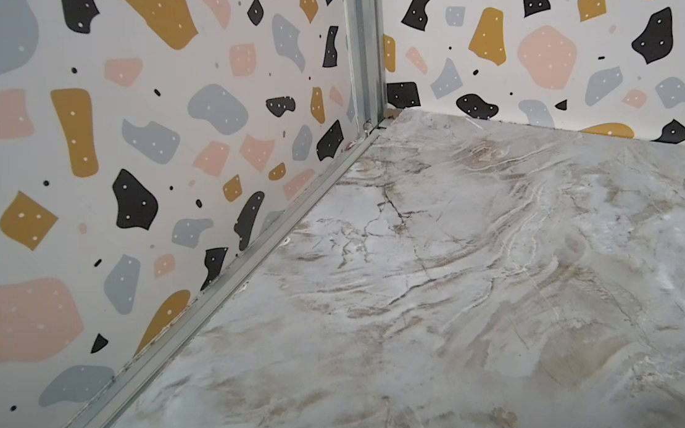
[request] Compute the depth of the point at (278, 80) in camera coordinates. I need it in m.
[reply] It's roughly 0.407 meters from the lens.
[request] hey which is further back, the point at (181, 375) or the point at (466, 260)
[reply] Farther: the point at (466, 260)
[request] Is the point at (161, 265) less than 0.1 meters out from the lens? True or false?
[reply] False
[request] depth check: the point at (207, 177) vs the point at (97, 274), which is farther
[reply] I think the point at (207, 177).
[request] Checking: how far is the point at (370, 261) from my camera right now? I need it in m.
[reply] Somewhere near 0.302 meters.
[request] How far do you reckon the point at (161, 265) is from the point at (278, 80)? I need it in m.
[reply] Estimated: 0.191 meters.
